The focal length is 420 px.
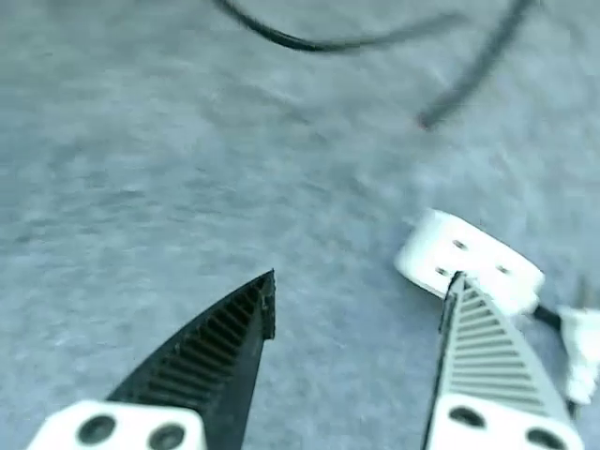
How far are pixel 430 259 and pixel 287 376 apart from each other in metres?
0.078

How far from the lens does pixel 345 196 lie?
17.4 cm

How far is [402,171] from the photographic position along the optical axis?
0.571ft

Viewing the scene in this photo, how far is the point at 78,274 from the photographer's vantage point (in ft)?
0.569

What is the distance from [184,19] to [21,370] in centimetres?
15.9

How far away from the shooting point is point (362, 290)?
0.178 m

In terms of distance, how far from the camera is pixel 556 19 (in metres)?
0.173

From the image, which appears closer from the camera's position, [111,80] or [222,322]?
[222,322]

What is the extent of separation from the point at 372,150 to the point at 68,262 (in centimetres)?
13.2

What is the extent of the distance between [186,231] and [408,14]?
125mm

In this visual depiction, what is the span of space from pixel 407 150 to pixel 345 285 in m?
0.061

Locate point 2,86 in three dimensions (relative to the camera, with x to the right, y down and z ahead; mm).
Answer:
(-118, -55, 168)

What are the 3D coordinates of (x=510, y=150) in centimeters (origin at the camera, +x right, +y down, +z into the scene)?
(8.7, -3.1, 17.5)

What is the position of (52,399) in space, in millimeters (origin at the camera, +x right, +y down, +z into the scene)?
(-104, 73, 178)

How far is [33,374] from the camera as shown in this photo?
0.579 feet

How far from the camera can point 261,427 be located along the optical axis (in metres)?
0.181

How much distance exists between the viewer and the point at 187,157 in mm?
172

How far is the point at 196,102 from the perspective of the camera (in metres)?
0.170

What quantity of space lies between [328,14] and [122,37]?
0.270 ft

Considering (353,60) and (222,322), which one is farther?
(353,60)

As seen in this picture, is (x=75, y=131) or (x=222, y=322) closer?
(x=222, y=322)
